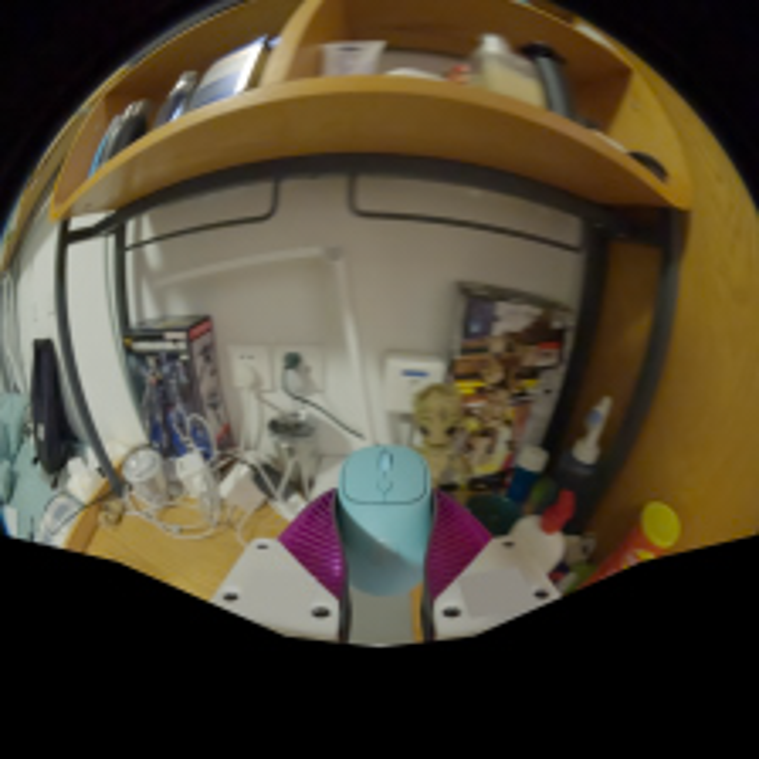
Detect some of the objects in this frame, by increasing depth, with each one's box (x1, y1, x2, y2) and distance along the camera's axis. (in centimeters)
- white nozzle bottle: [552, 396, 613, 535], 34.6 cm
- toy figure box: [447, 281, 576, 491], 40.1 cm
- toy figure box: [125, 315, 234, 457], 41.3 cm
- white power adapter: [220, 464, 268, 512], 41.6 cm
- blue bottle with white cap: [508, 444, 549, 505], 42.6 cm
- white power adapter: [176, 451, 220, 518], 44.0 cm
- white wall socket: [227, 346, 274, 393], 49.0 cm
- white charging cable: [241, 373, 291, 522], 49.8 cm
- white wall socket: [274, 346, 325, 396], 49.9 cm

